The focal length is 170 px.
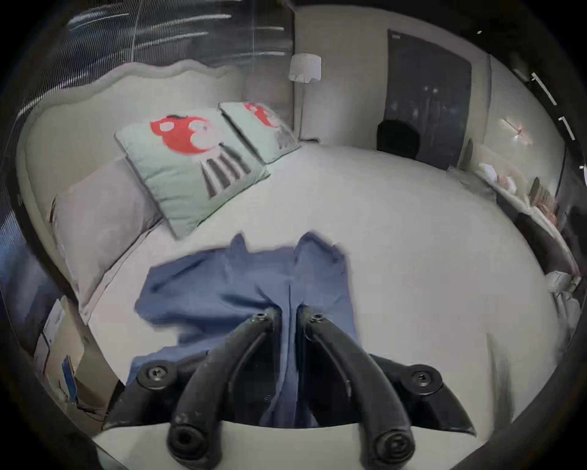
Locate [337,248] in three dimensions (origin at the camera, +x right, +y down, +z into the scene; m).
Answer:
(0.085, 0.027, 0.334)

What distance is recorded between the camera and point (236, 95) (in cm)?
97.0

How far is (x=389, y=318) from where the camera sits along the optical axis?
219 millimetres

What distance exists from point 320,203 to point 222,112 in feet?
2.25

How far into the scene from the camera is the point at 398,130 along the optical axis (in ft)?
4.54

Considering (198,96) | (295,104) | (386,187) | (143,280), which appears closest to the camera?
(143,280)

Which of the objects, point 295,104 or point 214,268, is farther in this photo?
point 295,104

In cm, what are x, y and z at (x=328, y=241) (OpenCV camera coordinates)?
(7.1, 1.4, 35.3)

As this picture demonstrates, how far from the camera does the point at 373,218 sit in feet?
1.37

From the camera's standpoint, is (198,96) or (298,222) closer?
(298,222)

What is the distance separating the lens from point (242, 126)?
2.269ft

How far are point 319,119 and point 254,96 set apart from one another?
125.5 cm

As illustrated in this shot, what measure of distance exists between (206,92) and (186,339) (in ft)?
3.90

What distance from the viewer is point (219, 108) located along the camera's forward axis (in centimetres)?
65.2

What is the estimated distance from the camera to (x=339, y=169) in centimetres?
70.2

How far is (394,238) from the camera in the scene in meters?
0.36

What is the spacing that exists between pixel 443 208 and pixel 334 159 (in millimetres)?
570

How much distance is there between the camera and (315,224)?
39.7cm

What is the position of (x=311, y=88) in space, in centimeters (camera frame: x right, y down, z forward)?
(24.8, -212.7, 194.2)

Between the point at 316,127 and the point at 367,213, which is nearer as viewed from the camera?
the point at 367,213

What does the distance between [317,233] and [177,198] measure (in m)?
0.34

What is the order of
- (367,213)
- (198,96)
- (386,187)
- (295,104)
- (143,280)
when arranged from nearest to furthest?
1. (143,280)
2. (367,213)
3. (386,187)
4. (198,96)
5. (295,104)

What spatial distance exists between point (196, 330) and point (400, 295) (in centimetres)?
32.3
